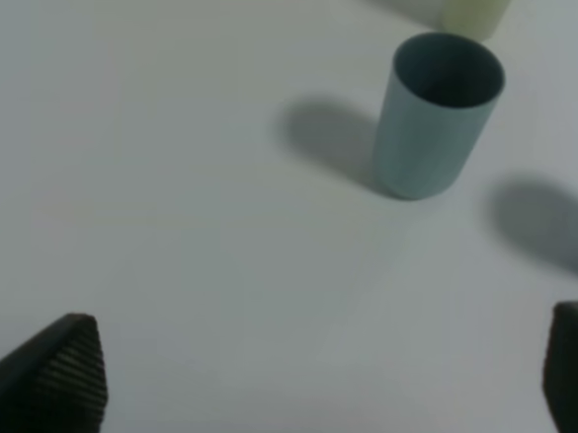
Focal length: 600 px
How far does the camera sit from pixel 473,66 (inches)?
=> 15.1 in from the camera.
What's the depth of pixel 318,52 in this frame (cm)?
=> That's 52.0 cm.
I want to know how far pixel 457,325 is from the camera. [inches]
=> About 14.1 in.
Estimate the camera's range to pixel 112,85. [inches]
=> Somewhere near 18.8 in.
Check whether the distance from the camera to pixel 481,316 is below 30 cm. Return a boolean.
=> false
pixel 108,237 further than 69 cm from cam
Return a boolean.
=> false
